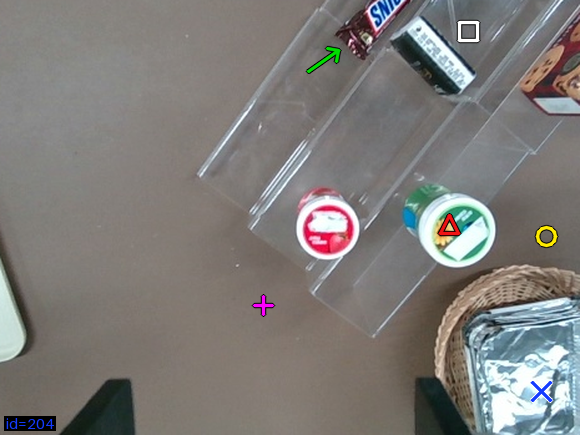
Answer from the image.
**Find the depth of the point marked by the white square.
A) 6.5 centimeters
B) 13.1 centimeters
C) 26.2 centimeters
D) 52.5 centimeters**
D

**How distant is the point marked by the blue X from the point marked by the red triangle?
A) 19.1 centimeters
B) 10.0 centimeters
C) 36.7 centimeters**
C

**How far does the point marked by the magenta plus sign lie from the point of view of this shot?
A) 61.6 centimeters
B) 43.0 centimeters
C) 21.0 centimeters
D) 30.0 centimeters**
A

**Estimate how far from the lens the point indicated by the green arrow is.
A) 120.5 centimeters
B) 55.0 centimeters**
B

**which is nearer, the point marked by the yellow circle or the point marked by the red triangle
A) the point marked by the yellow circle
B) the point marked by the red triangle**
B

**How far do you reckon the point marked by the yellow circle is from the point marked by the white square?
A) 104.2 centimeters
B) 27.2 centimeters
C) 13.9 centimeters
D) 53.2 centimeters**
B

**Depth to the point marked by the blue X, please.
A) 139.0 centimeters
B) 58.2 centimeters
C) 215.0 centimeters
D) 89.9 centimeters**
B

